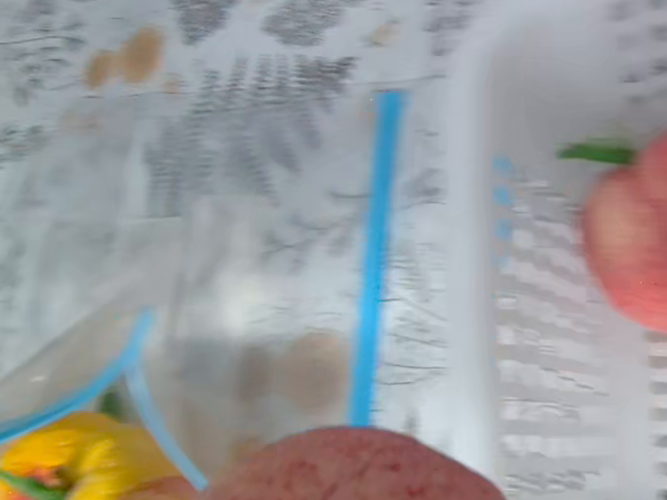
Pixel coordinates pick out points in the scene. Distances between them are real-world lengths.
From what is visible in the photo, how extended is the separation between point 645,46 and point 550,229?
64 mm

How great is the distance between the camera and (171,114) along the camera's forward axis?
0.429m

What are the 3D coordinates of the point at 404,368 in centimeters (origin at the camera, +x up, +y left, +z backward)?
(-5.4, -3.5, -31.0)

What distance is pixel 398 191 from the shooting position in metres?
0.335

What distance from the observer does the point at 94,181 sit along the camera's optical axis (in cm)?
45.0

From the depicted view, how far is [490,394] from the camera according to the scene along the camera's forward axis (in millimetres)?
186

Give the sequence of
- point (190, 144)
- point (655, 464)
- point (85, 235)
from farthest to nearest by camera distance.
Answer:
point (85, 235) > point (190, 144) > point (655, 464)

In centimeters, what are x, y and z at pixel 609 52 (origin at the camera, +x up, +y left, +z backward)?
(6.2, -9.4, -22.0)

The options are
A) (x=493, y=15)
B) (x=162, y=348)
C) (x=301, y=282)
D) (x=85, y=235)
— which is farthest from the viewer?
(x=85, y=235)

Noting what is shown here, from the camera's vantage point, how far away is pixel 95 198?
1.464 ft

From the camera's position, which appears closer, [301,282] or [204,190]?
[301,282]

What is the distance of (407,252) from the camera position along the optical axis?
1.063 feet

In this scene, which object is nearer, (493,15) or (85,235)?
(493,15)

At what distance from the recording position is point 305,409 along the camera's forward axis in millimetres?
331

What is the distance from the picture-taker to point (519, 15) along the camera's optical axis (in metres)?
0.211

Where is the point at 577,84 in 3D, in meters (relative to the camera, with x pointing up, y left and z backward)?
(0.054, -0.086, -0.229)

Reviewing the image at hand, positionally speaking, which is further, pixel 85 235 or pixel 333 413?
pixel 85 235

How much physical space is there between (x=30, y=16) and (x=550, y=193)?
46.6 cm

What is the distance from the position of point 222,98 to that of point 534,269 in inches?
9.98

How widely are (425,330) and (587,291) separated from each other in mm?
84

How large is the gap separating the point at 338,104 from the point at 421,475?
0.998 feet

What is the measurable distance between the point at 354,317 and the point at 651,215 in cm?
15.8

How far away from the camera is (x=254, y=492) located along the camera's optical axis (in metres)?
0.077
